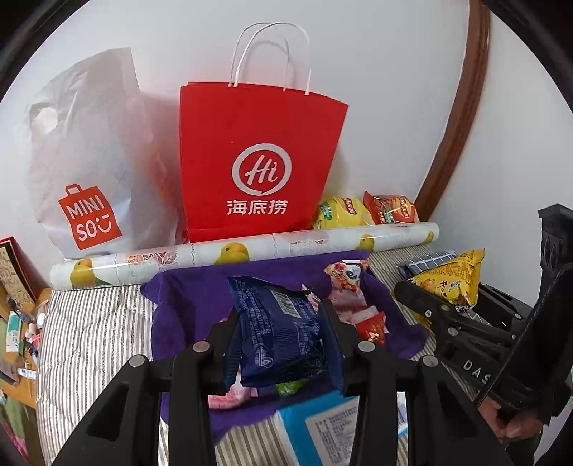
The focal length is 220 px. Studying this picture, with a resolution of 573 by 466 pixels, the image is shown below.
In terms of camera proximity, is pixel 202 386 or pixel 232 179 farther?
pixel 232 179

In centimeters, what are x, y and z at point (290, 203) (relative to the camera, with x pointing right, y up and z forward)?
(1.4, 7.4, 35.3)

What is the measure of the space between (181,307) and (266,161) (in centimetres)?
22.9

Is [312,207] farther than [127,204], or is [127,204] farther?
[312,207]

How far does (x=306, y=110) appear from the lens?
0.25 m

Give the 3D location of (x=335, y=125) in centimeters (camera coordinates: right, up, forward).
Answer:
(7.5, 17.8, 27.5)

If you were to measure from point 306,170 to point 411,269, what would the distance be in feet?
0.91

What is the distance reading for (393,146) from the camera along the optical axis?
47.1 cm

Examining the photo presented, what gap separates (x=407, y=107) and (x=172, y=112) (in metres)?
0.52

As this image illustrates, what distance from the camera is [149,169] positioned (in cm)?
25.2

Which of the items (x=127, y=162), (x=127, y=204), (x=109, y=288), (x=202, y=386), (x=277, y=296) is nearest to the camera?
(x=202, y=386)

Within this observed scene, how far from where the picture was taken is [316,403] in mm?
170

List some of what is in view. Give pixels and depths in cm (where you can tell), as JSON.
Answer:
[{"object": "striped bedding", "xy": [90, 323]}, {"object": "purple cloth", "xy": [201, 290], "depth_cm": 30.0}, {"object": "white MINISO plastic bag", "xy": [90, 172]}, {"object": "red paper bag", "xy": [258, 158], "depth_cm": 27.9}, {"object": "dark blue snack packet", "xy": [276, 333], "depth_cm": 9.7}]

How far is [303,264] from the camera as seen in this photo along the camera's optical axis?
35.3cm

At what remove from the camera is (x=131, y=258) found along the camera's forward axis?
260 mm

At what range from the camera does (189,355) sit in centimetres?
7.1

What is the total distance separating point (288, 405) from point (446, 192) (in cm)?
72.9

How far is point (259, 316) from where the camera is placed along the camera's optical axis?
0.10 m
